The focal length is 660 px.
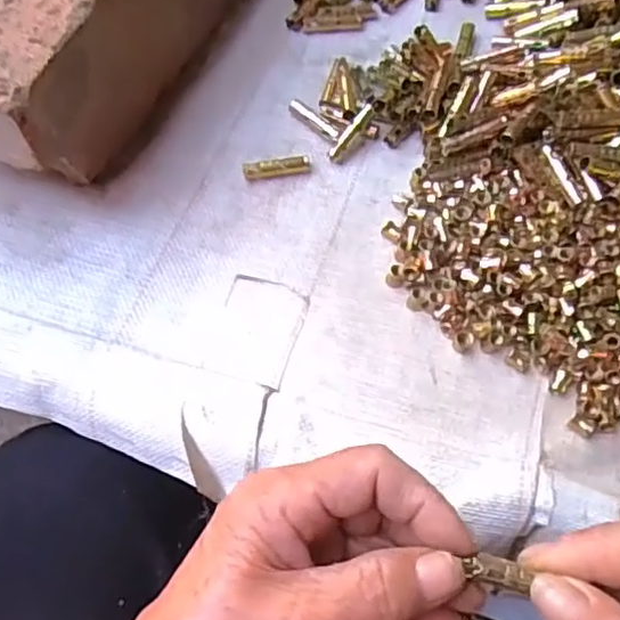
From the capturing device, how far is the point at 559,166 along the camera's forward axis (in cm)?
37.9

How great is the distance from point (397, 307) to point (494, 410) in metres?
0.073

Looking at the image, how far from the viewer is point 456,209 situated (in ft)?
1.244

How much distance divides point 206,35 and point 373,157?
0.498ft

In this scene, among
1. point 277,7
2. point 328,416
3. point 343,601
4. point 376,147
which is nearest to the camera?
point 343,601

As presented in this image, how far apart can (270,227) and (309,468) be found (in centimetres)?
19.0

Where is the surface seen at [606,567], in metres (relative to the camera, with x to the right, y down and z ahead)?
(0.092, 0.080, 0.206)

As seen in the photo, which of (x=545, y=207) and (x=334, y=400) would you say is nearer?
(x=334, y=400)

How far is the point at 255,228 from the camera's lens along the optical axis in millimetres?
382

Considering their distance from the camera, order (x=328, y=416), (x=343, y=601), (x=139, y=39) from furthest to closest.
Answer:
(x=139, y=39) → (x=328, y=416) → (x=343, y=601)

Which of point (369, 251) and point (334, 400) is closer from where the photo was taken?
point (334, 400)

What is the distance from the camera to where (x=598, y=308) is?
1.115ft

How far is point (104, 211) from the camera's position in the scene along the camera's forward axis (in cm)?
38.5

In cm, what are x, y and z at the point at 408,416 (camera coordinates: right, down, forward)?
(4.9, 5.3, 32.8)

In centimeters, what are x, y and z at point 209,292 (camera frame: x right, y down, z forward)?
(-5.5, -1.0, 36.0)

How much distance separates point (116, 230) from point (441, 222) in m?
0.184

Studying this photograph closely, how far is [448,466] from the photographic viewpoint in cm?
31.3

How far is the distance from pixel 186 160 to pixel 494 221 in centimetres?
18.6

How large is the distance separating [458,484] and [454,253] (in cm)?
12.2

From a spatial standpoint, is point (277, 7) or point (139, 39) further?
point (277, 7)

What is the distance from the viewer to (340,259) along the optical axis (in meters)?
0.372

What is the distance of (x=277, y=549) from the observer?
0.212 metres

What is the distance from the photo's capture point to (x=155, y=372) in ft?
1.101
